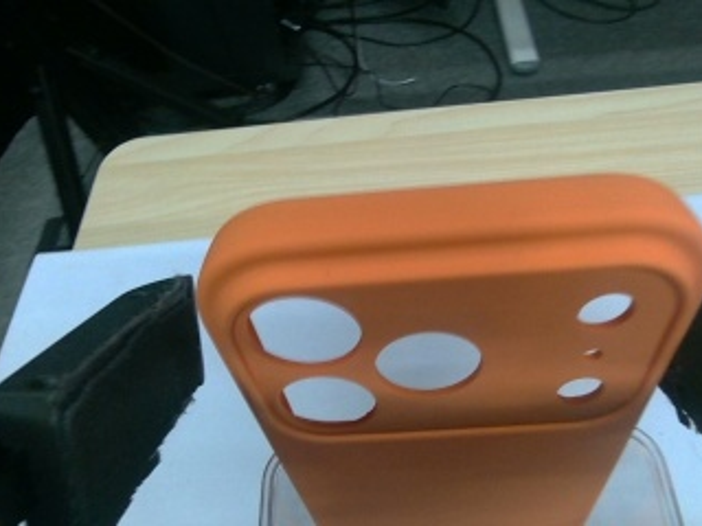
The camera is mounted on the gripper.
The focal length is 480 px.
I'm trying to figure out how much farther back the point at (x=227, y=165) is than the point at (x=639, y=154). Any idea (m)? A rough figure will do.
approx. 0.05 meters
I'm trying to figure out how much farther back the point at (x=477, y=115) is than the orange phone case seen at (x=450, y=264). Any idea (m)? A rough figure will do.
approx. 0.25 meters
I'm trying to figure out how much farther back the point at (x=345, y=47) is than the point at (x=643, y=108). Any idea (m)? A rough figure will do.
approx. 1.10 meters
